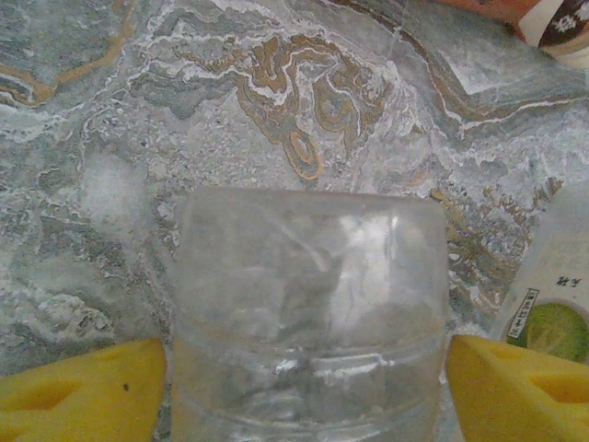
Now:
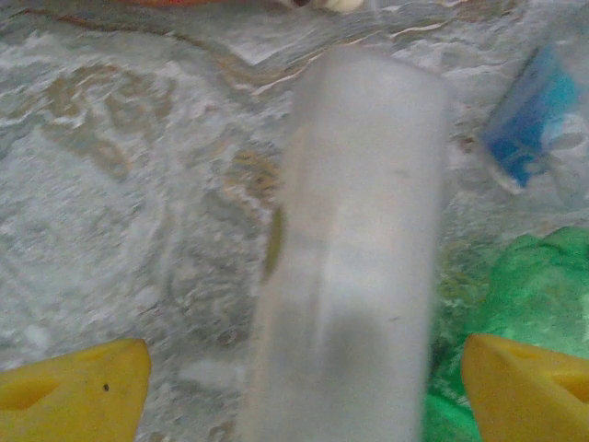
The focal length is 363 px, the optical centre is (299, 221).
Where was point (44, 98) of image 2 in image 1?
[251, 59]
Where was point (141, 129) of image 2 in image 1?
[343, 131]
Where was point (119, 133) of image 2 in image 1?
[319, 128]
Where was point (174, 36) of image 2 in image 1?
[400, 33]
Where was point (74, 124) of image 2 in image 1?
[275, 101]
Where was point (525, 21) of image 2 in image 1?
out of view
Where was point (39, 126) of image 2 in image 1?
[235, 91]
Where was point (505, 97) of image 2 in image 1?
out of view
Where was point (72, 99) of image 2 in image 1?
[280, 70]
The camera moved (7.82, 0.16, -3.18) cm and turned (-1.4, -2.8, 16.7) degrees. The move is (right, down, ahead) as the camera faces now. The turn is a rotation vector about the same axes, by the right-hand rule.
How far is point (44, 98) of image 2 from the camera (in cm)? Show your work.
Match in image 1: (251, 59)
Lens distortion: small
Corrected for the turn = (251, 59) rotated by (1.4, 2.8, -16.7) degrees = (222, 68)
Parallax in x = 222 - 44 = 178 px
Pixels from centre = 222 - 299 = -77 px
Depth = (focal length * move right - pixels from centre * move ahead) / parallax = (363 * 7.82 - (-77) * (-3.18)) / 178 = (2838.66 - 244.86) / 178 = 2593.8 / 178 = 14.6 cm
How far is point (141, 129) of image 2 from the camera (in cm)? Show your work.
Match in image 1: (343, 131)
Lens distortion: small
Corrected for the turn = (343, 131) rotated by (1.4, 2.8, -16.7) degrees = (332, 110)
Parallax in x = 332 - 141 = 191 px
Pixels from centre = 332 - 299 = 33 px
Depth = (focal length * move right - pixels from centre * move ahead) / parallax = (363 * 7.82 - 33 * (-3.18)) / 191 = (2838.66 - (-104.94)) / 191 = 2943.6 / 191 = 15.4 cm
